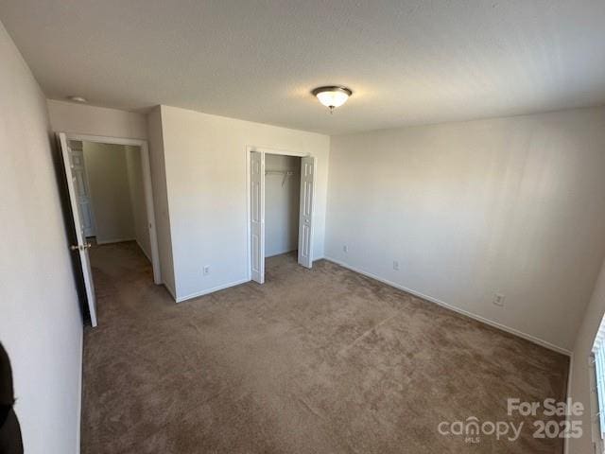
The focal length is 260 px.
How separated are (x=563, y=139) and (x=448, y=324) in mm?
2174

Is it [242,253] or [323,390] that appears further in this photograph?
[242,253]

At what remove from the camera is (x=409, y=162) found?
3533 mm

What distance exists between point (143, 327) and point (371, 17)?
3257mm

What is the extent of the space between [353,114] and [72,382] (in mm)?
3309

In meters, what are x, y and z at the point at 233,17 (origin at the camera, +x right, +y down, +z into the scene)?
(-0.31, -0.94, 1.15)

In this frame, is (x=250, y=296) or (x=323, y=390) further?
(x=250, y=296)

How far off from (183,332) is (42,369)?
1.67m

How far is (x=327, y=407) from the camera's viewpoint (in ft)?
6.30

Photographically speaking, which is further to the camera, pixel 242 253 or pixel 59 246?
pixel 242 253

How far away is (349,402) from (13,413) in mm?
2002

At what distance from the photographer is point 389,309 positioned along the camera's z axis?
3287 mm

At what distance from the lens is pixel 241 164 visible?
11.5ft

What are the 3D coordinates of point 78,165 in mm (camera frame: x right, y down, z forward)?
(-4341, -1202, 4984)

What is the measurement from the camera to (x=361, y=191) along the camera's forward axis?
4188 mm

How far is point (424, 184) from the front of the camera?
342 cm

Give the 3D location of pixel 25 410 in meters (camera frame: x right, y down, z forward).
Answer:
(-0.94, 0.62, 0.87)

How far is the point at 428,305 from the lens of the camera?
341 centimetres

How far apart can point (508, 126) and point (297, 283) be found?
3210mm

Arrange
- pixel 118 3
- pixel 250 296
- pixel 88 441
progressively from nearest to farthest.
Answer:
pixel 118 3, pixel 88 441, pixel 250 296

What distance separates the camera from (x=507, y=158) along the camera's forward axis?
8.98 ft

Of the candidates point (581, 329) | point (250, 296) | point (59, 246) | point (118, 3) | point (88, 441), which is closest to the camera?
point (118, 3)

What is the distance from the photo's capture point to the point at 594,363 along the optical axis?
1.69 m
